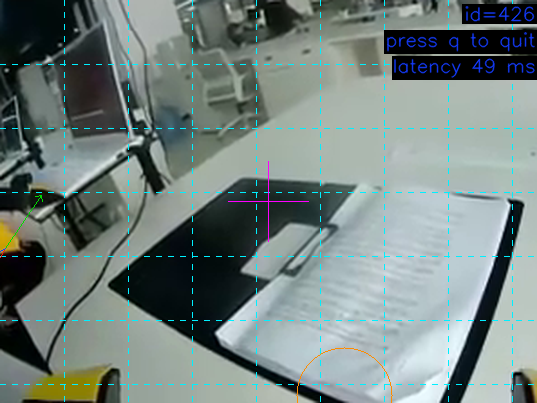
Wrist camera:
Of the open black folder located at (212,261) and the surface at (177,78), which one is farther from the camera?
surface at (177,78)
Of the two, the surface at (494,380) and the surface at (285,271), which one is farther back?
surface at (285,271)
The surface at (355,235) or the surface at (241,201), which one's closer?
surface at (355,235)
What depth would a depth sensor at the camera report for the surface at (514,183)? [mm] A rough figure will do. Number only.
429
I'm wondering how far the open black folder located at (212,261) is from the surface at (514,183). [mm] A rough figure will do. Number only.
417
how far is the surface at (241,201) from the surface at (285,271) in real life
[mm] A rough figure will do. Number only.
235
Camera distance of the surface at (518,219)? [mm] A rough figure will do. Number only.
368
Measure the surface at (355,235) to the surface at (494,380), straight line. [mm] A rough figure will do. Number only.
235
